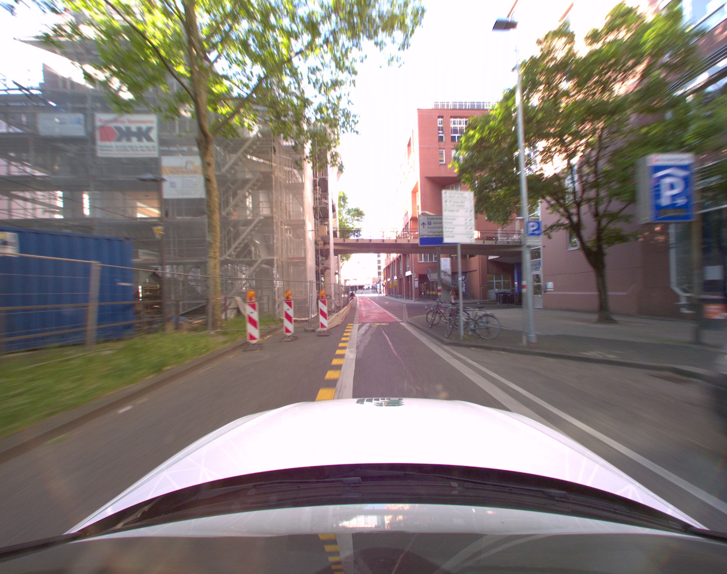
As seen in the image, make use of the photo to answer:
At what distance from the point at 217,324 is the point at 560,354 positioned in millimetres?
10329

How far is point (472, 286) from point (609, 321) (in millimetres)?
25636

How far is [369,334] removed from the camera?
10.3 metres

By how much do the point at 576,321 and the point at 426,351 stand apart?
27.0 feet

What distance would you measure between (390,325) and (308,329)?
3856 mm

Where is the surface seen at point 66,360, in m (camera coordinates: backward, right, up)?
(-4.94, -4.89, -1.20)

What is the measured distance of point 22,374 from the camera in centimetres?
453

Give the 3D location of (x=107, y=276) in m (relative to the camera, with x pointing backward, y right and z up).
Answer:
(-7.36, -6.28, 0.25)

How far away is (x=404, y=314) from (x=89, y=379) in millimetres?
16192

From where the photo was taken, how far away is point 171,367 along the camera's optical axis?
225 inches

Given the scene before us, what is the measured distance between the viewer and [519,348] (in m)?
6.81

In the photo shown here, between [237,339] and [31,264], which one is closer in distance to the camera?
[31,264]

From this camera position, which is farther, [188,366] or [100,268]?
[100,268]

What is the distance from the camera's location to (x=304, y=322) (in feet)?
49.9

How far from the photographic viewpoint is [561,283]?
1630 centimetres

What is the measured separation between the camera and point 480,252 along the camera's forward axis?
24.4 meters

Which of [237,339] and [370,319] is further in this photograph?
[370,319]

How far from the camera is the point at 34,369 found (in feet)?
14.8

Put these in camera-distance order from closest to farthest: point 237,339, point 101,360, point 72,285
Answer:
1. point 101,360
2. point 72,285
3. point 237,339

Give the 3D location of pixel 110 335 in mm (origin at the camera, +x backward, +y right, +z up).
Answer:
(-7348, -6232, -1192)

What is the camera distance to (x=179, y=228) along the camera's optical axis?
52.8ft

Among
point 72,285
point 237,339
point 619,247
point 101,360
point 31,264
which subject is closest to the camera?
point 101,360

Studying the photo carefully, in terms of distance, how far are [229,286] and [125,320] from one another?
5905 mm
